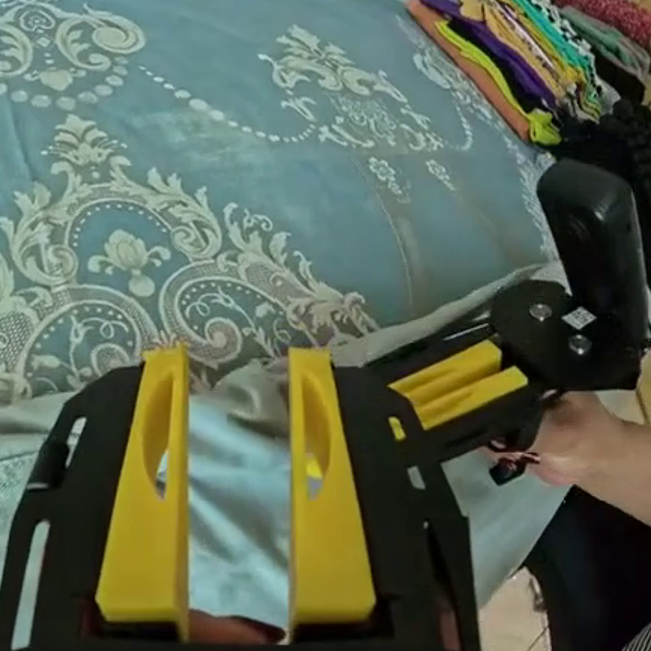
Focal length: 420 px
The depth of the spot at pixel (483, 158) is 34.9 inches.
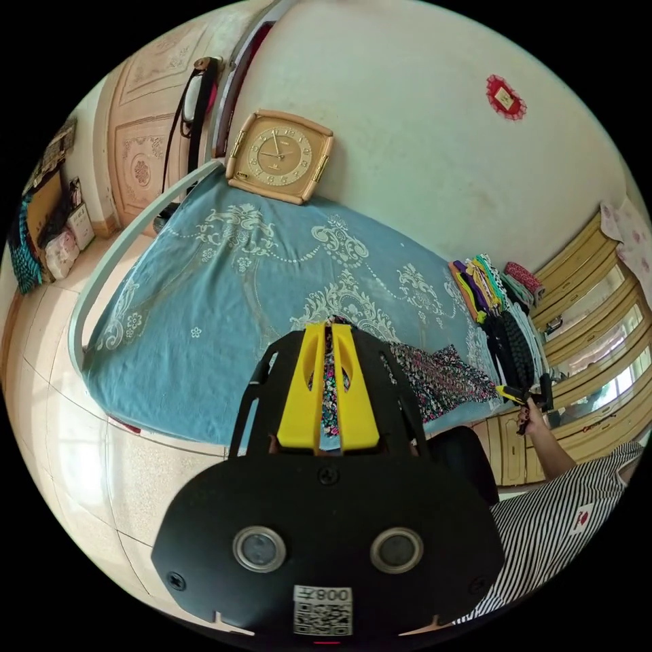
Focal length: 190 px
The depth of the spot at pixel (330, 272) is 31.8 inches.
